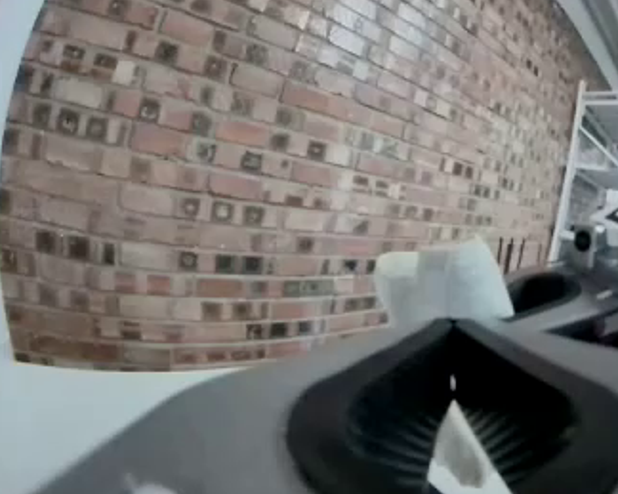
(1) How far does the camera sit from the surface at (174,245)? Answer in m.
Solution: 0.689 m
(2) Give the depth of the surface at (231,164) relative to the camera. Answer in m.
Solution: 0.683 m
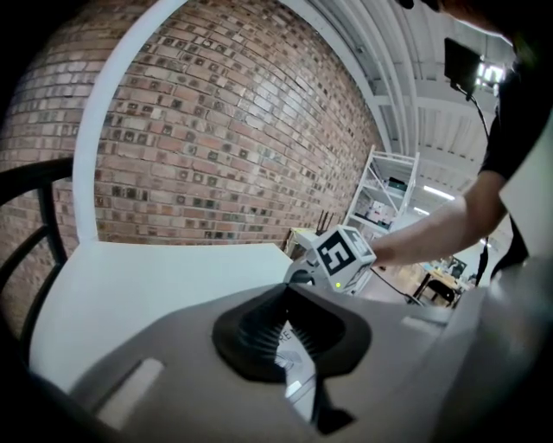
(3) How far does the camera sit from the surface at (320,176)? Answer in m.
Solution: 1.144 m
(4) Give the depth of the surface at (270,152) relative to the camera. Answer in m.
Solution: 0.752 m
